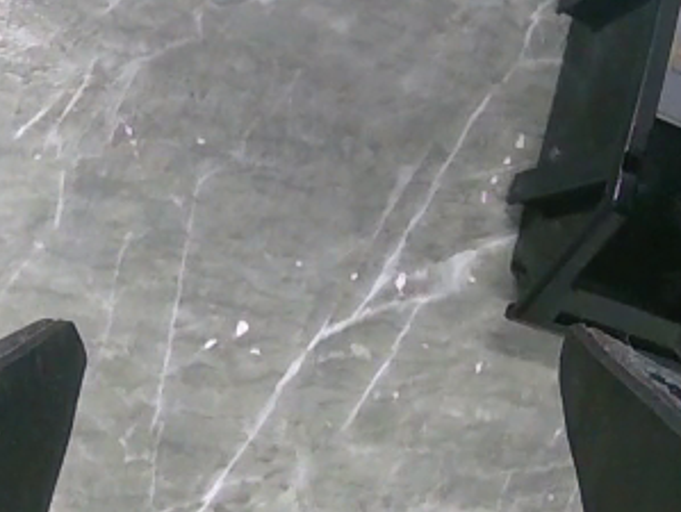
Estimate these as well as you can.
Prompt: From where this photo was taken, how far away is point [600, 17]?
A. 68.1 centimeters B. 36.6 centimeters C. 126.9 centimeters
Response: B

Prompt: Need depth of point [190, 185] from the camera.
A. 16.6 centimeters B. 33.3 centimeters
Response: B

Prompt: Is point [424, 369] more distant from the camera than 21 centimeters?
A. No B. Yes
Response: B

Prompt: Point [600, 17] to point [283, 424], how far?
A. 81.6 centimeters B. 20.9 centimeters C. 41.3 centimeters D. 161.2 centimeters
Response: B

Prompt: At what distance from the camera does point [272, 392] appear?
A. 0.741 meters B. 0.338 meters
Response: B

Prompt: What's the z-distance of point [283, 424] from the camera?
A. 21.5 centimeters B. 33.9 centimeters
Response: B

